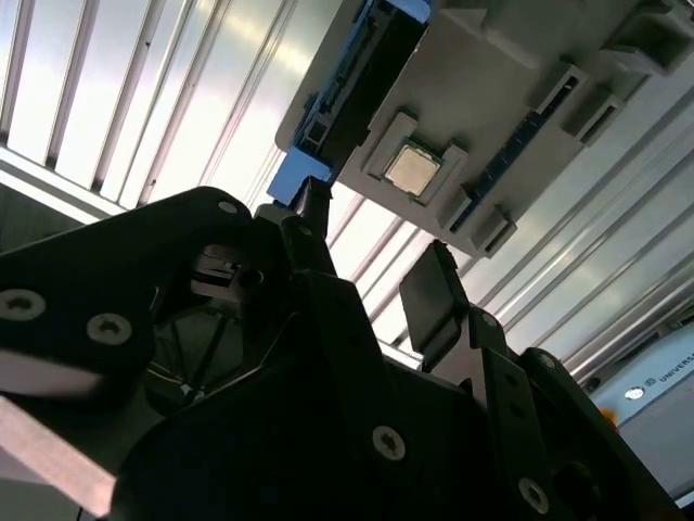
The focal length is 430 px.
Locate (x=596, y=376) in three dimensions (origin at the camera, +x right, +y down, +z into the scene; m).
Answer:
(0.266, 0.124, 0.450)

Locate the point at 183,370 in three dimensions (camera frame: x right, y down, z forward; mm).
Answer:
(-552, 384, 1469)

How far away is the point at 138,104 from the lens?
1.105ft

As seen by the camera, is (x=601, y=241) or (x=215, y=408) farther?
(x=601, y=241)

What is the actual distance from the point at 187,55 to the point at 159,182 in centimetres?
11.0

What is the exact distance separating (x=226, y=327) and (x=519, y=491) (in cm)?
148.7

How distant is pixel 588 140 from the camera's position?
304 mm

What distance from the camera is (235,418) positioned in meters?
0.065

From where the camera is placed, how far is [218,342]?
1.424 meters

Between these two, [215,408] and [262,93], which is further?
[262,93]

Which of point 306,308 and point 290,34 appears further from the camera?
point 290,34

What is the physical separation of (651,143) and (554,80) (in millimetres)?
108

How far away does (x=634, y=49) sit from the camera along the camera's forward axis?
26.7 cm

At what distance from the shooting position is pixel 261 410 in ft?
0.224

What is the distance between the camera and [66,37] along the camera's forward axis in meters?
0.314

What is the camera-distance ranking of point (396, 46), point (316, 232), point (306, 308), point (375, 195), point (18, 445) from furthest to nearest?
point (375, 195), point (396, 46), point (316, 232), point (306, 308), point (18, 445)

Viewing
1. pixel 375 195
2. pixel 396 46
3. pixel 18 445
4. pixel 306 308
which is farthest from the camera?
pixel 375 195

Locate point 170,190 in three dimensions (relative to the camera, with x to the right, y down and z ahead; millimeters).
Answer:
(-152, -59, 374)

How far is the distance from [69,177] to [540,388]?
404 mm

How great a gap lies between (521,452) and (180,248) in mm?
74

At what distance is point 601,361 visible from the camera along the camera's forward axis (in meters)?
0.449

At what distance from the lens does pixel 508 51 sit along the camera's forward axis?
298 mm

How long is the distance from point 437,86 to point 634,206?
20.2cm
